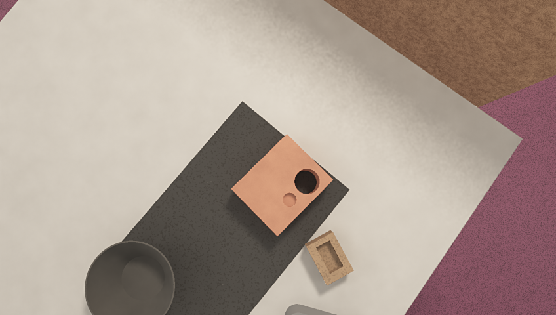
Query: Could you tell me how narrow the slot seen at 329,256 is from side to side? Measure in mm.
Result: 26
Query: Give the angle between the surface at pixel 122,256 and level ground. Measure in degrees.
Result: 58
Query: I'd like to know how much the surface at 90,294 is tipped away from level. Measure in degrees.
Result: 67
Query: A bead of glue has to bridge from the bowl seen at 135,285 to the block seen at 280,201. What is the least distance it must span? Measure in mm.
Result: 149
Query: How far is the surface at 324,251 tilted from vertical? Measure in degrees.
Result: 90
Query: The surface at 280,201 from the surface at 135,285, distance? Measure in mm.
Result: 295
